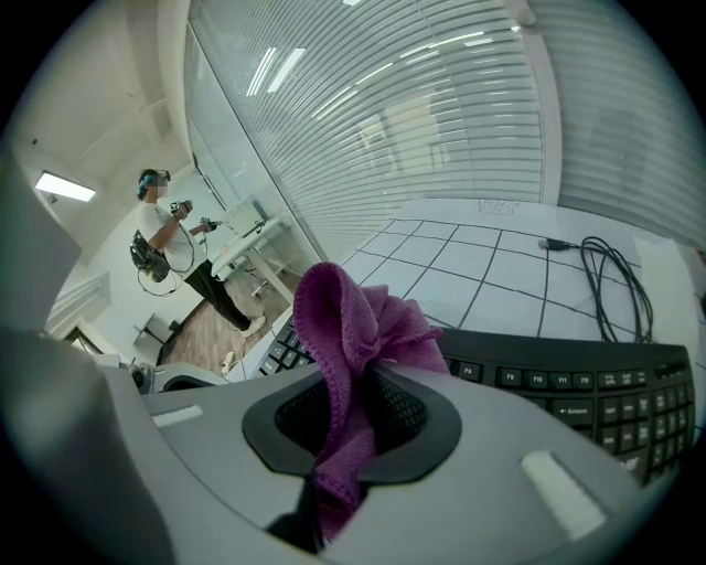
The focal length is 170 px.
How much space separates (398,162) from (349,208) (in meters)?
0.304

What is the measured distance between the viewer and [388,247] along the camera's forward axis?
0.912 feet

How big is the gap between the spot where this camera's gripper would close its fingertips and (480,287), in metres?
0.157

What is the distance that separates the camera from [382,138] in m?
0.360

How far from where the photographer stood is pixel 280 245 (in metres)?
1.631

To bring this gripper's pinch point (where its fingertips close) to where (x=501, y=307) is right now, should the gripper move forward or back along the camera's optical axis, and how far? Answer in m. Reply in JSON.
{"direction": "forward", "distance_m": 0.022}

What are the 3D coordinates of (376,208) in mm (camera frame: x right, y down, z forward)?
(78, -257, 559)

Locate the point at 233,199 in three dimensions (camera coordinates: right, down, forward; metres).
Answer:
(-1.554, -1.043, 1.729)

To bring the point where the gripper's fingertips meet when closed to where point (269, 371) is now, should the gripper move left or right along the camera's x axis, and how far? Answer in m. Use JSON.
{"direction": "left", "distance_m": 0.083}

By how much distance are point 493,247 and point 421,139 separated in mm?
311

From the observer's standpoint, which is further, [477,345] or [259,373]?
[259,373]

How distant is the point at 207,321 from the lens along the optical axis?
2.300m

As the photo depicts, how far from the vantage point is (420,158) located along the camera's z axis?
34.1cm

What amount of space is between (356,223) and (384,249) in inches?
17.93

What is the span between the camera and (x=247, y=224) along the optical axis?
1279 millimetres

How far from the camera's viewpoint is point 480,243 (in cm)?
19.9

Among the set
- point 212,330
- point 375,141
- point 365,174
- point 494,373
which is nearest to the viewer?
point 494,373

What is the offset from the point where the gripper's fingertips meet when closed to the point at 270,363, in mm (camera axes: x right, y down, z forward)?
(-85, 38, 54)

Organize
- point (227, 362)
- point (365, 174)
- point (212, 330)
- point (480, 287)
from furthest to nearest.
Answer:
point (212, 330), point (227, 362), point (365, 174), point (480, 287)

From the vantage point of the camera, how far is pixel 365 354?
0.085 meters

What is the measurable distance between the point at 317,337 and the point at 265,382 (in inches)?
1.36

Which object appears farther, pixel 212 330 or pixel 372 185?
pixel 212 330

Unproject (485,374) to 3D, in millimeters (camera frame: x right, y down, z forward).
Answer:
(85, 61, 82)

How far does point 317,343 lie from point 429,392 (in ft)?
0.192

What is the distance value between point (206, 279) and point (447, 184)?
165.7 cm

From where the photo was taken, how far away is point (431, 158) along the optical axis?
324mm

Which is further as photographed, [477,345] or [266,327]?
[266,327]
